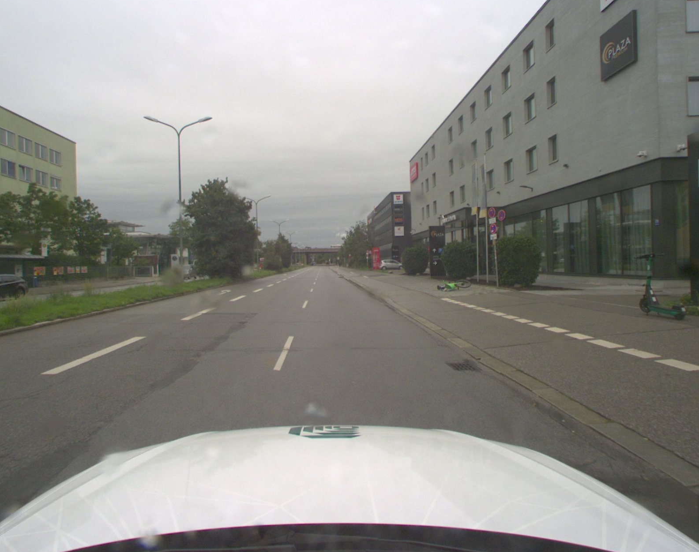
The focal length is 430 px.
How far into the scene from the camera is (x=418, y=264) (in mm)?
39333

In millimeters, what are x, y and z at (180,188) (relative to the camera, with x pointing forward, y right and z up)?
(25280, -10359, 5294)

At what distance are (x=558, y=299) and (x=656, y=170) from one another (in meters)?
8.90

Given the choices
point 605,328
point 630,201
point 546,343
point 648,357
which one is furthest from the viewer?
point 630,201

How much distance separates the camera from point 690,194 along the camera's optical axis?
366 inches

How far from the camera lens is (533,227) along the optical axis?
26.9m

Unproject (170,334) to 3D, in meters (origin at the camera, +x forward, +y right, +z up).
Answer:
(9.15, -3.94, -1.26)

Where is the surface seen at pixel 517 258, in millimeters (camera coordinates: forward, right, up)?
(19451, 7314, 785)

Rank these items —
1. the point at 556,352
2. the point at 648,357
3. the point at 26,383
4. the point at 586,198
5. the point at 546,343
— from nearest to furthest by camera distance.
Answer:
the point at 26,383 → the point at 648,357 → the point at 556,352 → the point at 546,343 → the point at 586,198

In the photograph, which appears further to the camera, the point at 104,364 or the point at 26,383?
the point at 104,364

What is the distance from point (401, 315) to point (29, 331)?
930 centimetres

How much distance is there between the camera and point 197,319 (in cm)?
1154

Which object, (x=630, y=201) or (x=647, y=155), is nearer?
(x=647, y=155)

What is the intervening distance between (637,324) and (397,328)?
4.48 m

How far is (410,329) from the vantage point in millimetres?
9774

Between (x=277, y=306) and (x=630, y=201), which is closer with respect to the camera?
(x=277, y=306)

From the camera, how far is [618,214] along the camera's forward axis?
2565cm

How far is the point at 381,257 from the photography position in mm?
73997

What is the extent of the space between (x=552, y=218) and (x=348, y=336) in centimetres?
2022

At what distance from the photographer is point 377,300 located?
56.8 ft

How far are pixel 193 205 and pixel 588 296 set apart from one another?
1145 inches

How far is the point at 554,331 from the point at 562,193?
17.8 metres

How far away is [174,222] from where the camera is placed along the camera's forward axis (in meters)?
76.7
